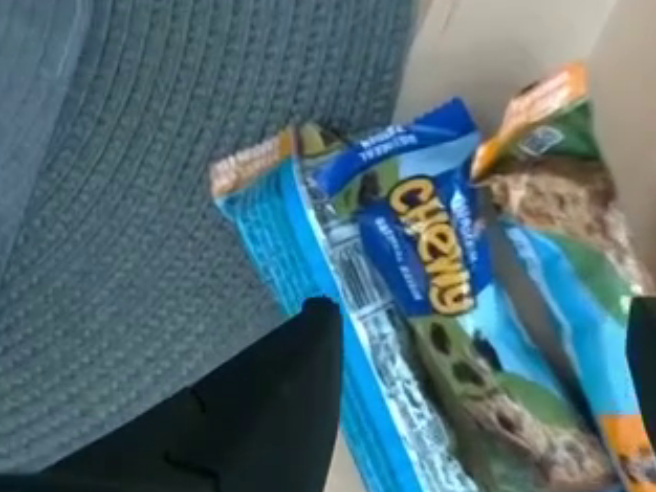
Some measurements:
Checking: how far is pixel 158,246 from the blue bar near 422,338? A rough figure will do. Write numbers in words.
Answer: Eight centimetres.
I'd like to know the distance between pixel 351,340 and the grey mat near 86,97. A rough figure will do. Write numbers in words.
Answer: Ten centimetres.
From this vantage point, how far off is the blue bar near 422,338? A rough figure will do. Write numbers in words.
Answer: Seventeen centimetres.
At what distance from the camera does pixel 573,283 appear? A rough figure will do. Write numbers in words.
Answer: Sixteen centimetres.
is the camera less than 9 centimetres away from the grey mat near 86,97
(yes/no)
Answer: No.
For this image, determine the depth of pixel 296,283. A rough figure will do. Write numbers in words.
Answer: Eighteen centimetres.
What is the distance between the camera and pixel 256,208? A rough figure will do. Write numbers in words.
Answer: Eighteen centimetres.
